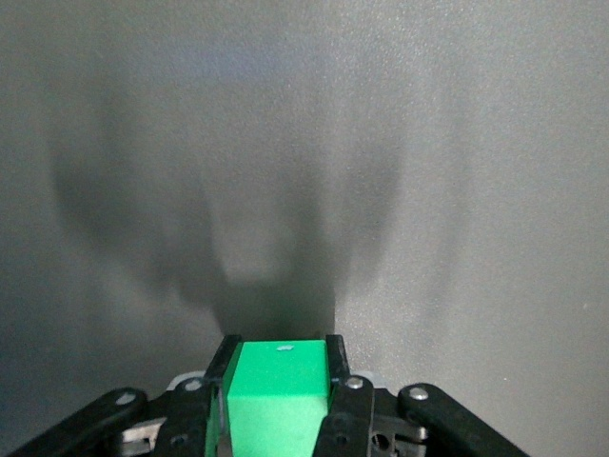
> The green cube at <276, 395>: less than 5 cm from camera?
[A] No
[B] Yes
A
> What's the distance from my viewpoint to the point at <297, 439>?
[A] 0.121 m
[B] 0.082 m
A
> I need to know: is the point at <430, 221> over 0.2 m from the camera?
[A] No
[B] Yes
A
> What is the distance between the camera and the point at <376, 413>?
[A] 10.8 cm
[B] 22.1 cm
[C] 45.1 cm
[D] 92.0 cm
A
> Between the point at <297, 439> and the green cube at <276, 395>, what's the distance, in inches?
0.7 in
